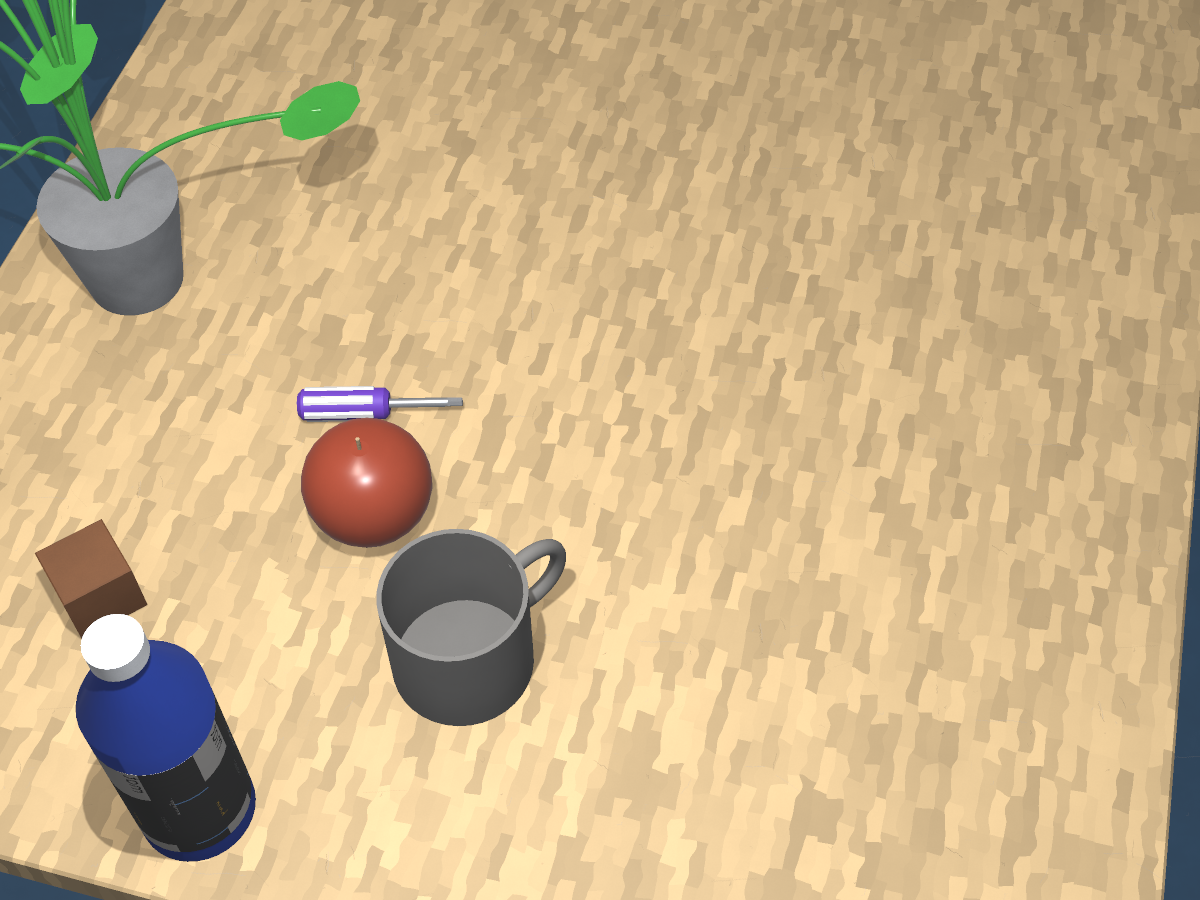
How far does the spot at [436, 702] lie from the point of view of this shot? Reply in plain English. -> I'd estimate 0.968 meters.
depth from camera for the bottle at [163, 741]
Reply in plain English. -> Approximately 0.828 meters.
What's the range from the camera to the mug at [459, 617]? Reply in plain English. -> Depth: 1.028 meters.
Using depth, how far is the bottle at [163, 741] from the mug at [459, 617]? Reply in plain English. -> About 0.243 meters.
